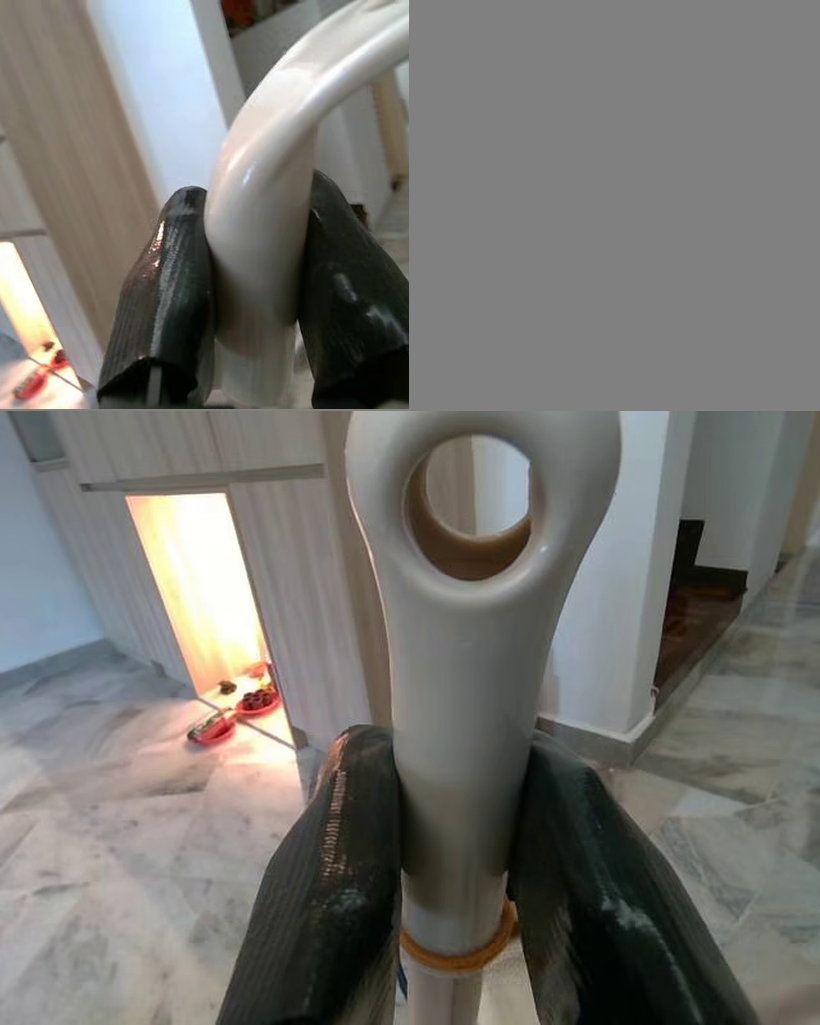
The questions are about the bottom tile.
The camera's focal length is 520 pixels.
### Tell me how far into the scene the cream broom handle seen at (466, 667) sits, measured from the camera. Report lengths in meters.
0.065 m.

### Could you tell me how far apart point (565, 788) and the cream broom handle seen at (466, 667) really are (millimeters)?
23 mm.

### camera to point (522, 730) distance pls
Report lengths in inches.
2.9 in.

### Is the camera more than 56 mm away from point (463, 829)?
Yep.

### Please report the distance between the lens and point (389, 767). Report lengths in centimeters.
7.7 cm.

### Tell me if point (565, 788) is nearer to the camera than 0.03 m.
Nope.

